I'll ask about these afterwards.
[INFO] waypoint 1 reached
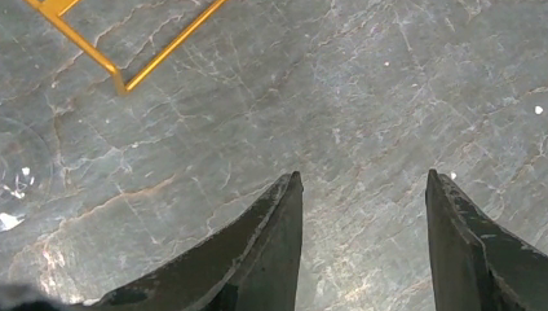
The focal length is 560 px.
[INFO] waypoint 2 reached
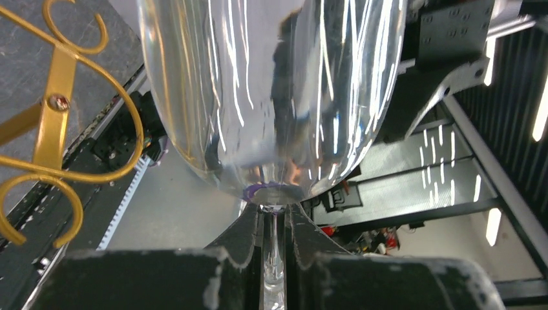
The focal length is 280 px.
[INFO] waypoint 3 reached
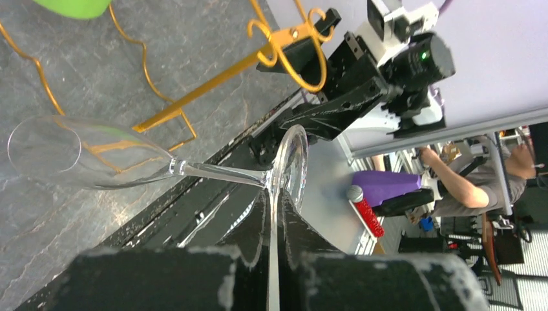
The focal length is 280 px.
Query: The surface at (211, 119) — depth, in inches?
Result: 23
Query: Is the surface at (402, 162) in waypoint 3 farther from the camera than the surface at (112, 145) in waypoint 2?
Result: Yes
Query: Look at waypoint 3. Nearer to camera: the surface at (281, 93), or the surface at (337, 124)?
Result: surface at (337, 124)
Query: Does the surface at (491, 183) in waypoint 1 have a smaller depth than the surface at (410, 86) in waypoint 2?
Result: No
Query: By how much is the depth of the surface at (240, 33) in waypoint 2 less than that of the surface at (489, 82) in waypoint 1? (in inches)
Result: 14
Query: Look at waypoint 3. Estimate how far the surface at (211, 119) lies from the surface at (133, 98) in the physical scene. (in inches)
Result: 6
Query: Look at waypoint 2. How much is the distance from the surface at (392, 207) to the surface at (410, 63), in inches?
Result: 171
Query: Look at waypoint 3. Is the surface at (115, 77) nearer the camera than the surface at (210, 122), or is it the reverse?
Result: surface at (115, 77)
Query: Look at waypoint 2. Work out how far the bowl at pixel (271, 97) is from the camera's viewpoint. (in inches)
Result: 3
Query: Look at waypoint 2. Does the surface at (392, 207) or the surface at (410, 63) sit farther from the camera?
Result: surface at (392, 207)
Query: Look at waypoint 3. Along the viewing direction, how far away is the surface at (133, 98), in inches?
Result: 18
